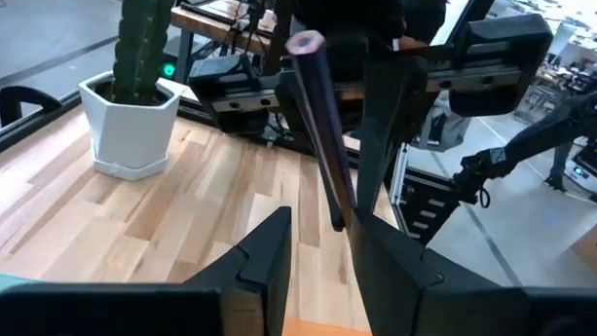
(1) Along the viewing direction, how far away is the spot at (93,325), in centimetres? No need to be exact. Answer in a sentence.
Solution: From where the picture was taken, the spot at (93,325) is about 3 centimetres away.
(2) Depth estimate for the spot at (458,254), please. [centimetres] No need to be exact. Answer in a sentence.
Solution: From the viewpoint of this photo, the spot at (458,254) is 216 centimetres away.
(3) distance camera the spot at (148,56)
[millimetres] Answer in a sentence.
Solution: The spot at (148,56) appears at a camera distance of 468 millimetres.
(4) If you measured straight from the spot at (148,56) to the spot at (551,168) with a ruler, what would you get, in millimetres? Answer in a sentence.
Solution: In the real scene, the spot at (148,56) and the spot at (551,168) are separated by 4821 millimetres, point to point.
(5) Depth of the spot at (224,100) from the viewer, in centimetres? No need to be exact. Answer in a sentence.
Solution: The estimated depth of the spot at (224,100) from the camera is 19 centimetres.
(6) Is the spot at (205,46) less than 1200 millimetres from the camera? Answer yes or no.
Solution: No.
